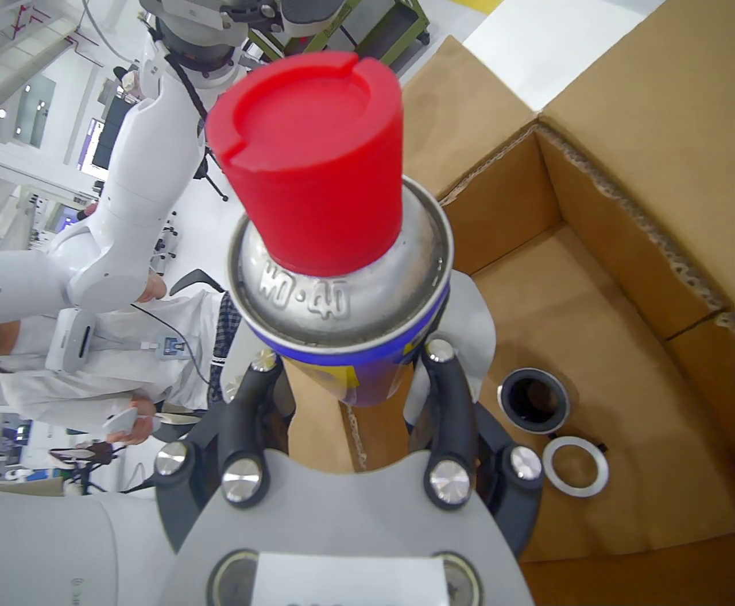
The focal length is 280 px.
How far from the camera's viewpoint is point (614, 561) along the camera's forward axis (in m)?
0.185

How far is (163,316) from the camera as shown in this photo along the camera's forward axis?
0.792m

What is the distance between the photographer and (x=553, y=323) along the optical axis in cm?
26.5

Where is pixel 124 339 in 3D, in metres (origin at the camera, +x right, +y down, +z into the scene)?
(-0.625, 0.121, 0.720)

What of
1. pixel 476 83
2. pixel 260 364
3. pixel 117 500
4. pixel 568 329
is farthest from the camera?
pixel 117 500

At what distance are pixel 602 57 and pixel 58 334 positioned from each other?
3.134ft

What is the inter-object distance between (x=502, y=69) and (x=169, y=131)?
451 mm

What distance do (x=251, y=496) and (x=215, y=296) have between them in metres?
0.972

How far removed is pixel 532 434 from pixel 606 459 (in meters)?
0.060

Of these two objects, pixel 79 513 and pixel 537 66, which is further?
pixel 537 66

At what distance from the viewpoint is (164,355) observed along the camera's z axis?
77.3 cm

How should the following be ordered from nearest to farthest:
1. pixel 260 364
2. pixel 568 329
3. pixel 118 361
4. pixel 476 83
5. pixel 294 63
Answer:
1. pixel 294 63
2. pixel 260 364
3. pixel 476 83
4. pixel 568 329
5. pixel 118 361

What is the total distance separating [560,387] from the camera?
0.198m

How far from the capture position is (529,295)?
28.6cm

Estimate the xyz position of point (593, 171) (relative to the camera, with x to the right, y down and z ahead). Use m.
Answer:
(0.132, -0.068, 0.141)

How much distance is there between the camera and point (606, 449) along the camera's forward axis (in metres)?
0.216

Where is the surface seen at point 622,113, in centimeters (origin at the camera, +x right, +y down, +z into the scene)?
(13.9, -9.5, 12.7)

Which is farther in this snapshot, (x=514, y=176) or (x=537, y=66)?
(x=537, y=66)

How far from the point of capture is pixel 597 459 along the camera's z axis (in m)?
0.213

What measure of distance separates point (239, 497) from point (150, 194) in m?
0.388

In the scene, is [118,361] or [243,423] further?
[118,361]

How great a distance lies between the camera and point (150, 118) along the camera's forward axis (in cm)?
27.1

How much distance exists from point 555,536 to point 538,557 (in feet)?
0.088
